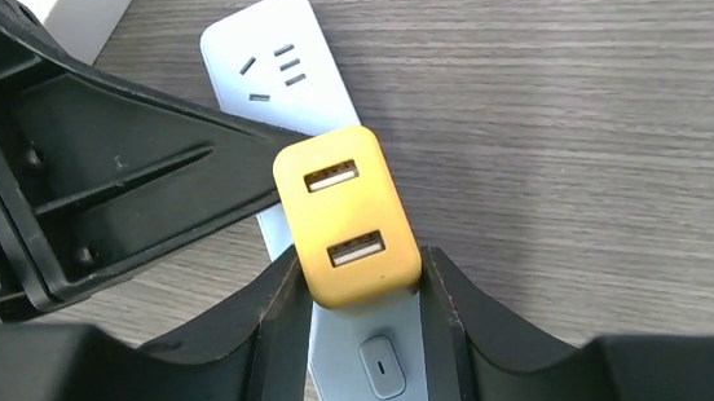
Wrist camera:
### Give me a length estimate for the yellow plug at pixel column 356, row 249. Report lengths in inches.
1.6 inches end to end.

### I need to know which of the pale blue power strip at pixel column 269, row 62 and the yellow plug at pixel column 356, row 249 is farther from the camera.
That would be the pale blue power strip.

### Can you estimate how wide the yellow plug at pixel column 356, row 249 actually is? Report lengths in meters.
My estimate is 0.027 meters.

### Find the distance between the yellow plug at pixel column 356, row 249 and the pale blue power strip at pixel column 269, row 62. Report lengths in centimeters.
My estimate is 9.0 centimeters.

